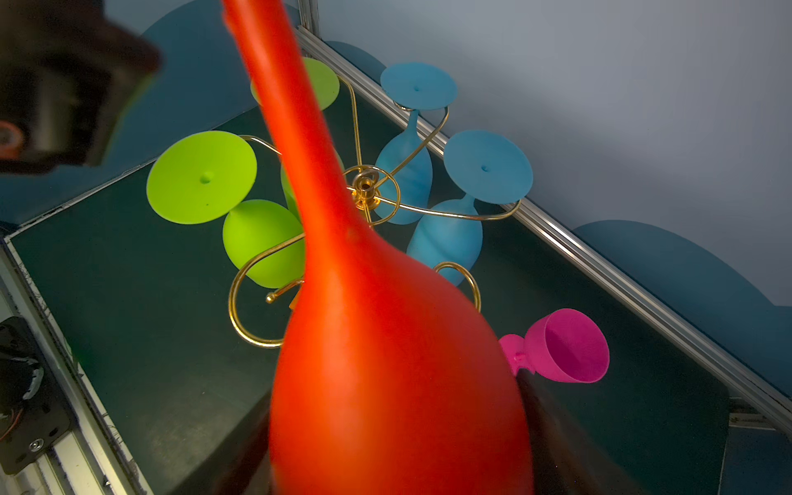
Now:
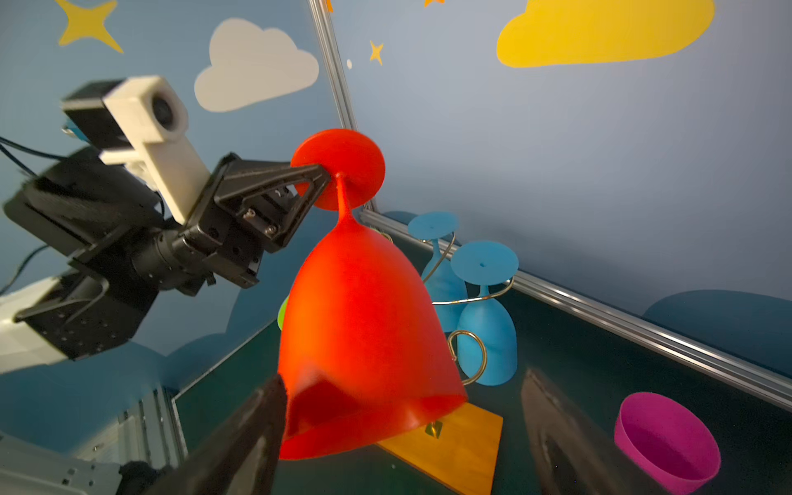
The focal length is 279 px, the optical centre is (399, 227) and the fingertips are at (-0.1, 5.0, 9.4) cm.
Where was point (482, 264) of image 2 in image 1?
[484, 167]
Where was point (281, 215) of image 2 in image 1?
out of view
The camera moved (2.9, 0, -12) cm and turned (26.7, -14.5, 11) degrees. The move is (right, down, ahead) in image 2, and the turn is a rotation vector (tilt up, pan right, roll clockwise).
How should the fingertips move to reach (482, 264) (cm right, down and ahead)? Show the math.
Same point in image 1: (484, 167)
Lens distortion: small
Without the rotation = (484, 167) rotated by (-26.7, 14.5, -11) degrees = (568, 275)
Disparity in x = 568 − 482 = 86 px
Pixels from centre = 568 − 399 = 169 px
Depth = (focal length × move right − pixels from centre × move ahead) ÷ disparity = (279 × 2.9 − 169 × (-12)) ÷ 86 = (809.1 − (-2028)) ÷ 86 = 2837.1 ÷ 86 = 33.0 cm
Right of the camera ≈ 9.9 cm
Down from the camera ≈ 4.0 cm
Offset = (right, down, depth) − fingertips = (9.9, 4.0, 33.0) − (-0.1, 5.0, 9.4) = (10.0, -1.0, 23.6) cm
Between the fingers? no
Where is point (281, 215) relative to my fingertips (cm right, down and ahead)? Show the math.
Same point in image 1: out of view, so can't triangulate
Estimated depth ≈ 23.2 cm
Right of the camera = (x − centre x) × depth ÷ focal length = (281 − 399) × 23.2 ÷ 279 = -9.8 cm
Down from the camera = (y − centre y) × depth ÷ focal length = (215 − 227) × 23.2 ÷ 279 = -1.0 cm
Offset = (right, down, depth) − fingertips = (-9.8, -1.0, 23.2) − (-0.1, 5.0, 9.4) = (-9.7, -6.0, 13.8) cm
Between the fingers? no
